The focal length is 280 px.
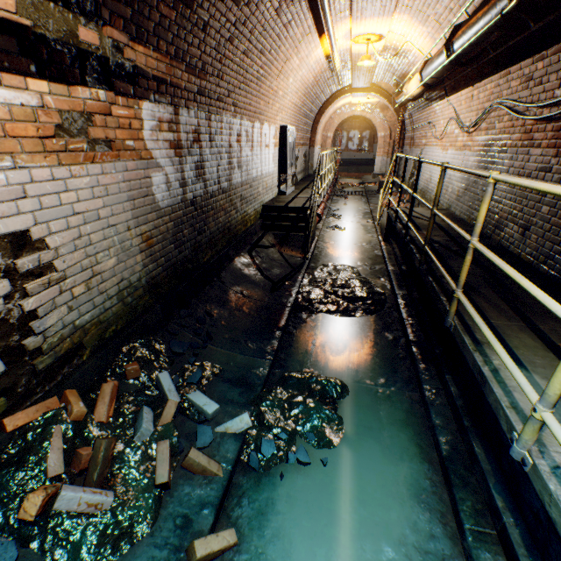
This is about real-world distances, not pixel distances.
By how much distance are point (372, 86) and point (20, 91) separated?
48.4 ft

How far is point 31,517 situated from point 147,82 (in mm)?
3580

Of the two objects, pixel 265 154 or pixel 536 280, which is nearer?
pixel 536 280

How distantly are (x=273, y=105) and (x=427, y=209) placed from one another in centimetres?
458

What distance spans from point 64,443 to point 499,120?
705cm

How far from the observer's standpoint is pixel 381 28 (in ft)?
20.4

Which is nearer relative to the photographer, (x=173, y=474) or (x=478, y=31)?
(x=173, y=474)

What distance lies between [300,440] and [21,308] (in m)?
2.43

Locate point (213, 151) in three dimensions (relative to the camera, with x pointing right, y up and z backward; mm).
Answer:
(-1059, 2042, -4430)

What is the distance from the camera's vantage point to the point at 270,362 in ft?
10.8

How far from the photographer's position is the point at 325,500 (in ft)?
6.97

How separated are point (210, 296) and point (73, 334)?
6.32ft

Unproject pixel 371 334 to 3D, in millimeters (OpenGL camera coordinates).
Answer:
(1287, -765, -3979)

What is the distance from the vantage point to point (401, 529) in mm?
1964

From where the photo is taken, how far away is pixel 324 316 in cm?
441

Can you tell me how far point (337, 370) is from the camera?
11.0 feet

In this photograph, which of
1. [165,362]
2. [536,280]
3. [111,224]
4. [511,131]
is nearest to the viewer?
[111,224]

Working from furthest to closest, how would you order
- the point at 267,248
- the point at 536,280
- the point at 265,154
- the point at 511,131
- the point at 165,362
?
1. the point at 265,154
2. the point at 267,248
3. the point at 511,131
4. the point at 536,280
5. the point at 165,362

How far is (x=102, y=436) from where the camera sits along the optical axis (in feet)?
6.88

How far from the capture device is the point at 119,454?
2.09m

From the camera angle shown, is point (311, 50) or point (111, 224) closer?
point (111, 224)

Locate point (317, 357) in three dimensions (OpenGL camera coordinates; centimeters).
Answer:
(47, -97, -355)

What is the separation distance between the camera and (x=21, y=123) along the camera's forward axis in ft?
5.94
